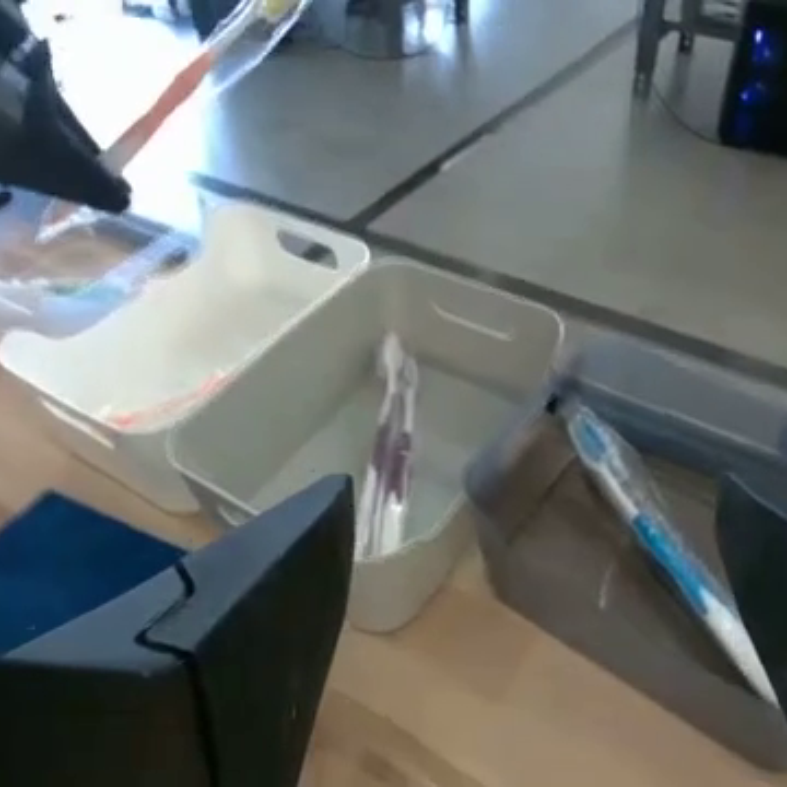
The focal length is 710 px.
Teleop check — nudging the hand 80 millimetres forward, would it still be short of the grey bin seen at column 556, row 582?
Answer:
yes
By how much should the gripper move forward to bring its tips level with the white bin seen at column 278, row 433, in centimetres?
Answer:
28.6 centimetres ahead.
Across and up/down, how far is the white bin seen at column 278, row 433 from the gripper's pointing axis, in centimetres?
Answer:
Shift 13.3 centimetres to the left and 11.7 centimetres down.
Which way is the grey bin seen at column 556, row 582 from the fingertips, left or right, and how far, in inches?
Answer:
Maybe 0.8 inches to the right.
